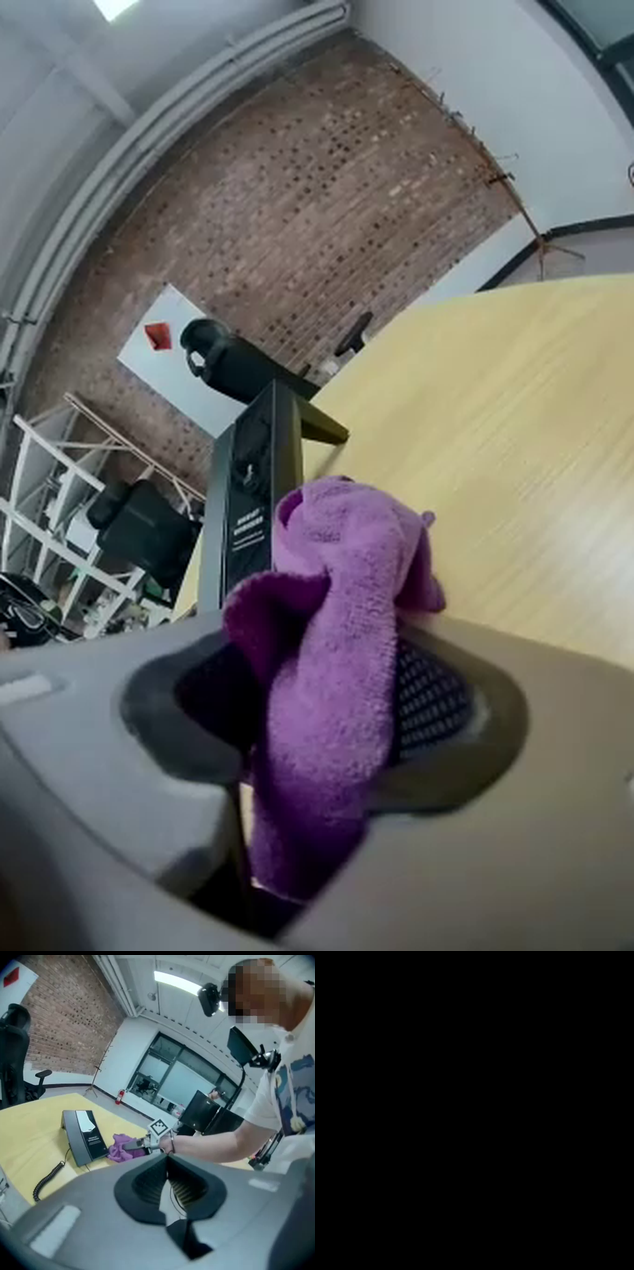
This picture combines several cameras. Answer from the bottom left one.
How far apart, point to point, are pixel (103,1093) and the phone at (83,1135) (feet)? 9.3
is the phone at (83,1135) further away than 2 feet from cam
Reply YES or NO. NO
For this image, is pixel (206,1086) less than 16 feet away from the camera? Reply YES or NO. YES
